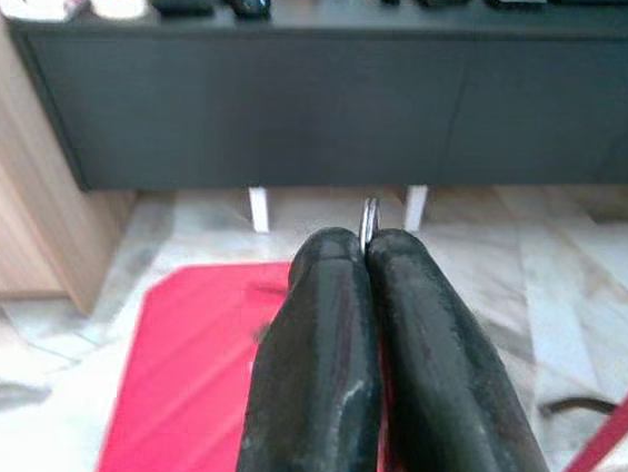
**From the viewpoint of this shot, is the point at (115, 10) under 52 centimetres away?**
no

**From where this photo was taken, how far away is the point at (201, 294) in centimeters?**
47.6 centimetres

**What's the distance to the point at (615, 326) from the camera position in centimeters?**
97.0 centimetres

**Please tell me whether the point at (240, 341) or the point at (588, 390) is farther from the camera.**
the point at (588, 390)

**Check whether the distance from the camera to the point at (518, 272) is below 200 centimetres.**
yes

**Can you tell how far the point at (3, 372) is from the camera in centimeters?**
90.1 centimetres

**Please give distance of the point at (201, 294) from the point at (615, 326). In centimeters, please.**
93.9 centimetres

